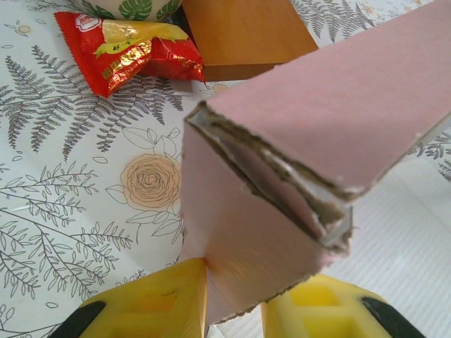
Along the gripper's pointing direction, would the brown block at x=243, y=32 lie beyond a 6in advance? Yes.
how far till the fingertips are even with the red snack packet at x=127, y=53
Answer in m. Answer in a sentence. The forward offset of the red snack packet at x=127, y=53 from the gripper's fingertips along the gripper's pointing direction is 0.124m.
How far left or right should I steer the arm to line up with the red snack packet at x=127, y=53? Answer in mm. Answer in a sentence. The left-right offset of the red snack packet at x=127, y=53 with respect to the end effector is 68mm to the left.
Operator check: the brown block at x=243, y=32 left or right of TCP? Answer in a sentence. To grasp the brown block at x=243, y=32, the jaws have to slide right.
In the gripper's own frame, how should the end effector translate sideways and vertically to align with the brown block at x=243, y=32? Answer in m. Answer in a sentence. To center the brown block at x=243, y=32 on the tool axis, the gripper moves 0.011m to the right and 0.076m up.
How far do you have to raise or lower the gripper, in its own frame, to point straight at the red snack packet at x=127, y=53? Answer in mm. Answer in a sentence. The up/down move of the end effector in its own frame that lines it up with the red snack packet at x=127, y=53 is 62mm up.
